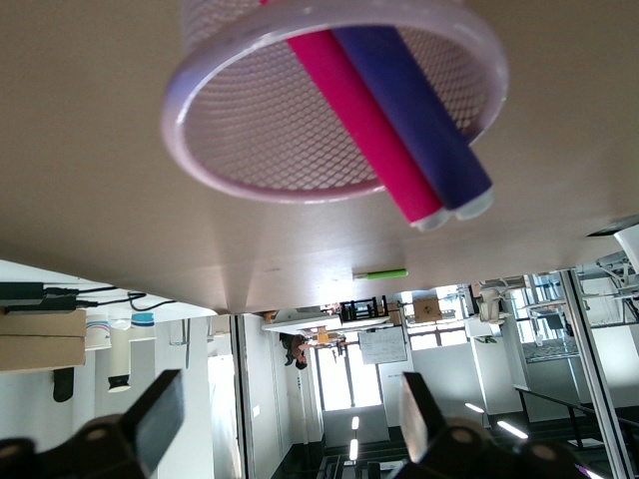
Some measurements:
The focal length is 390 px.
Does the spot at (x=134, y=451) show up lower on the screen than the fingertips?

yes

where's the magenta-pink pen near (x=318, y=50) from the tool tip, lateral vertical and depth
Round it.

1 cm to the right, then 12 cm up, then 5 cm back

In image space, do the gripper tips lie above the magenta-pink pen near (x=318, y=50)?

no

